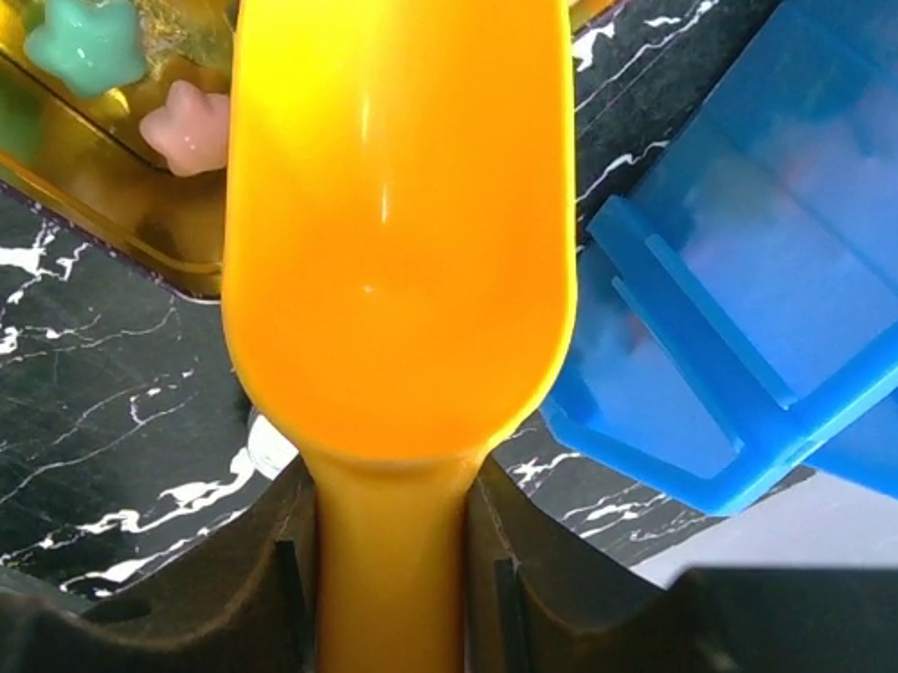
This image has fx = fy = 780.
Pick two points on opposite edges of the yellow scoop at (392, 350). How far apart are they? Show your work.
True span ~ 5.2 cm
Endpoints: (231, 350), (564, 350)
Span in the image = 564 - 231 = 333 px
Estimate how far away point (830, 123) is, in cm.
22.2
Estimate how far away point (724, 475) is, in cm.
22.9
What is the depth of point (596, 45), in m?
0.228
